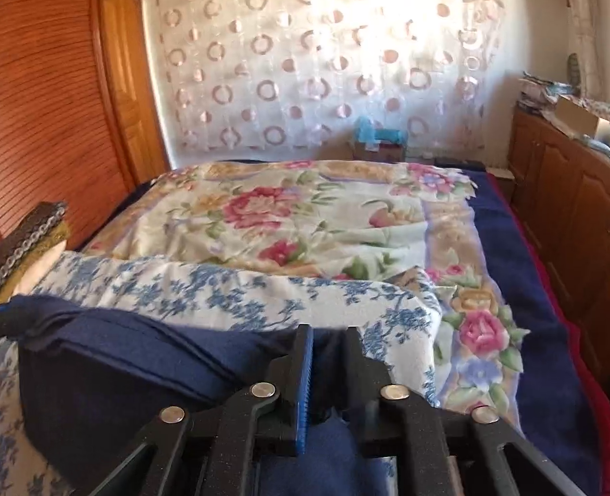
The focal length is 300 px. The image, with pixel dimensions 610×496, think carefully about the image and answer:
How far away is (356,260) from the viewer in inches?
27.47

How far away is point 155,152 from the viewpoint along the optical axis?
1985 millimetres

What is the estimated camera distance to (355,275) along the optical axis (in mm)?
652

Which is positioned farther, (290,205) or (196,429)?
(290,205)

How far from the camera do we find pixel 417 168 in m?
1.10

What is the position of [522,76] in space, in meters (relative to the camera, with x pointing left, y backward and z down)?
(-1.311, -1.229, -1.086)

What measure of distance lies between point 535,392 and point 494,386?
87 millimetres

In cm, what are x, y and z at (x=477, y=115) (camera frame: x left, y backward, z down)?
(-103.8, -146.4, -83.1)

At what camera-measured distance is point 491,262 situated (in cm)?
64.0

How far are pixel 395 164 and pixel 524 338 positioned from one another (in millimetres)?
865

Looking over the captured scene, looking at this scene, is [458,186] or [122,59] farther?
[122,59]

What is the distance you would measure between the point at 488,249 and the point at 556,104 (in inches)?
43.14

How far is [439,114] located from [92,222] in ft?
6.20

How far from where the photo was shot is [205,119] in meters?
1.89

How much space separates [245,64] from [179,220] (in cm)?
124.4

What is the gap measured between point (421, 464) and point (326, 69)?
6.181 feet

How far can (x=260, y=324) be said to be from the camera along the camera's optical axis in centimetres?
24.8

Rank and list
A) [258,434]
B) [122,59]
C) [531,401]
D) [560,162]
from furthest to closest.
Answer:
[122,59], [560,162], [531,401], [258,434]

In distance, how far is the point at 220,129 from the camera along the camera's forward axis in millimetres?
1923

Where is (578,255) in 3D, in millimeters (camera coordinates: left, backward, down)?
(-1158, -854, 19)

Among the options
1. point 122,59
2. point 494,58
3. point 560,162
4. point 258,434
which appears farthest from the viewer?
point 122,59

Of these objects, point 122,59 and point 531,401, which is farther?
point 122,59

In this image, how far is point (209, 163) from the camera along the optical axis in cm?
133.0
